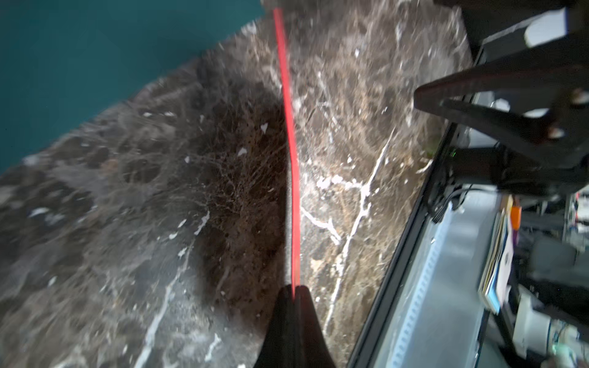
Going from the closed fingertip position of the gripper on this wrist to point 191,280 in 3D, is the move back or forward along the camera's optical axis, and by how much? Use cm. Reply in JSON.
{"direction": "forward", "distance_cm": 5.5}

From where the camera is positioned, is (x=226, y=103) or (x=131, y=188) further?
(x=226, y=103)

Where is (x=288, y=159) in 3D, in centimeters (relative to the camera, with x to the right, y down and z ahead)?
(0.0, -1.7, 19.2)

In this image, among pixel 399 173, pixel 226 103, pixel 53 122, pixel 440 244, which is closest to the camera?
pixel 53 122

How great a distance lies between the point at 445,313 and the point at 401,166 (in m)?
0.334

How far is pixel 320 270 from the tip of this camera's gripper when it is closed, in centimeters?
13.7

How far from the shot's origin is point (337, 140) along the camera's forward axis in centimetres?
22.8

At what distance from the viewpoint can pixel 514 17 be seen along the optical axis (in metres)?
0.404

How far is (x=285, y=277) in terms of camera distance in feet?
0.643

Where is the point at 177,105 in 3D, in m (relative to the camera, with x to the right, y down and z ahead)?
(-0.076, -0.046, 0.140)

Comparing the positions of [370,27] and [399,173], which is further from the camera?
[399,173]

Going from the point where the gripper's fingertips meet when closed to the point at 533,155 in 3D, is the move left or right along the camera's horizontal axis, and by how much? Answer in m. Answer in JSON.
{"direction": "right", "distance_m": 0.132}

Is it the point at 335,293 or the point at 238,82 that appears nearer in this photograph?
the point at 238,82

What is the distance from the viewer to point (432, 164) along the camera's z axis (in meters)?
0.359

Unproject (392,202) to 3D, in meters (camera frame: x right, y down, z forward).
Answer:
(0.147, 0.032, 0.294)

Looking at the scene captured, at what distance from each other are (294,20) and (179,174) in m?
0.162

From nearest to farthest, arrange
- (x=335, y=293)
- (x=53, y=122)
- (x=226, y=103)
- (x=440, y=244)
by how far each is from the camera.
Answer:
(x=53, y=122) < (x=226, y=103) < (x=335, y=293) < (x=440, y=244)

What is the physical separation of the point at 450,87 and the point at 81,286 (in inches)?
9.11

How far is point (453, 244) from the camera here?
0.423 m

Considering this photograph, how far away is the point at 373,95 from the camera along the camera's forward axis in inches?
10.19

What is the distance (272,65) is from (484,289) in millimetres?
691

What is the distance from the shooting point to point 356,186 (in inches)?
9.79

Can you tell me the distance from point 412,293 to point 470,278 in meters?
0.291

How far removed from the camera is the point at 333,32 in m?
0.218

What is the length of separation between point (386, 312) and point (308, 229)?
0.197 m

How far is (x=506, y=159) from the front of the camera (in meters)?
0.306

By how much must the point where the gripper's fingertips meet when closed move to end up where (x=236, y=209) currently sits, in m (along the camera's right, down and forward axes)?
(-0.043, -0.027, 0.071)
